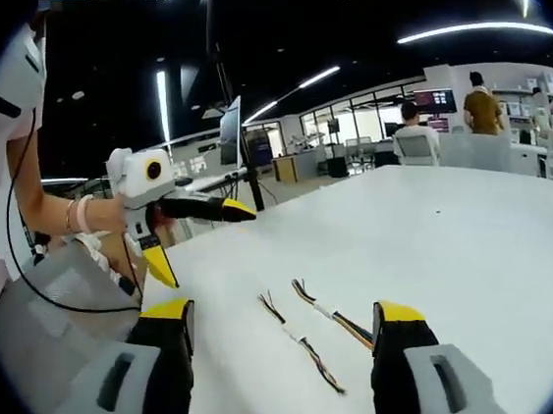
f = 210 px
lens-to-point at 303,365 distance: 0.15 metres
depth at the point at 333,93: 5.20 metres
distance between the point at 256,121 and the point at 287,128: 0.85 metres
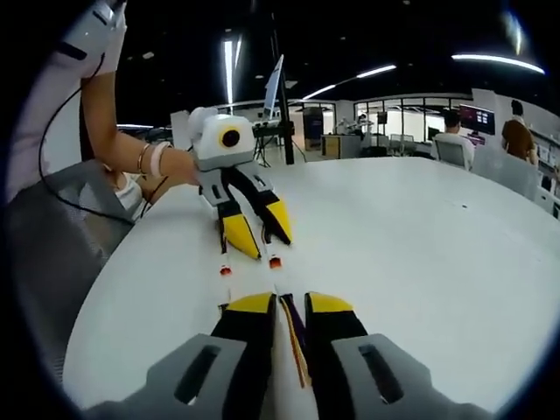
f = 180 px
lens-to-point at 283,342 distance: 0.09 metres
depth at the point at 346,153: 4.70 metres
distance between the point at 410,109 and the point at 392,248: 6.22 metres
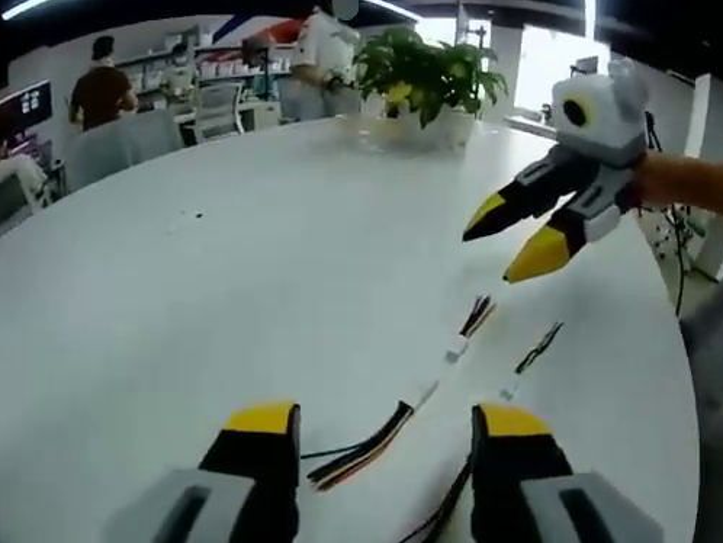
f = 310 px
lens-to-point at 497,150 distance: 0.83 metres
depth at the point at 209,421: 0.15 metres
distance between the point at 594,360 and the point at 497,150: 0.83 metres
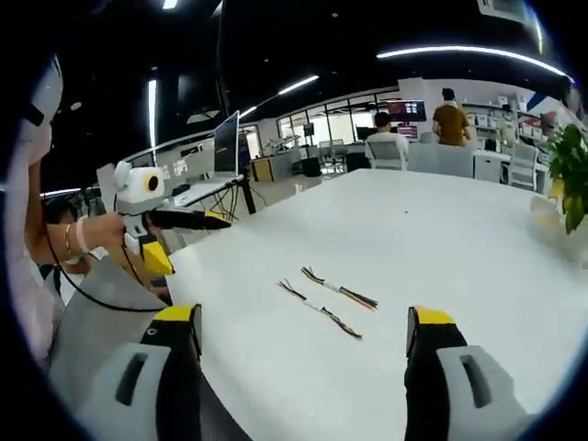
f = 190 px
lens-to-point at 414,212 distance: 0.50 metres
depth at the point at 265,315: 0.28 metres
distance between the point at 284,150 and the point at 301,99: 1.89 metres
